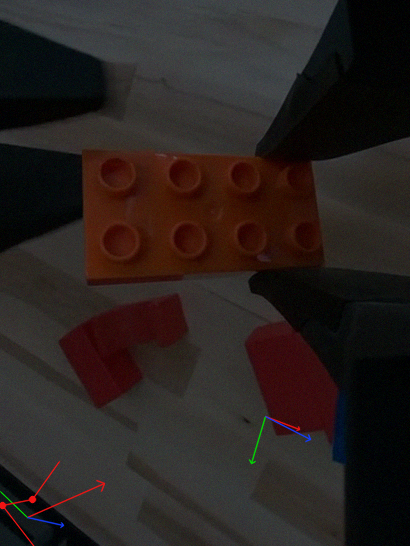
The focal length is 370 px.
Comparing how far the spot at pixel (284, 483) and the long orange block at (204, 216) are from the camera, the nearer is the long orange block at (204, 216).
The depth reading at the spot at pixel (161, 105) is 24.9 centimeters.
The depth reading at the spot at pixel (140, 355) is 29.7 centimeters.
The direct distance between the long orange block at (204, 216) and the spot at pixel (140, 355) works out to 22.5 centimeters.
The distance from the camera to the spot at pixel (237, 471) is 28.3 centimeters.
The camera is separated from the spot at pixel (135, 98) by 25.5 centimeters.
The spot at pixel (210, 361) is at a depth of 27.3 centimeters.
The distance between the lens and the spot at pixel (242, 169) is 9.5 centimeters.
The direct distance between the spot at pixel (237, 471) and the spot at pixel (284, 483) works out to 3.5 centimeters.
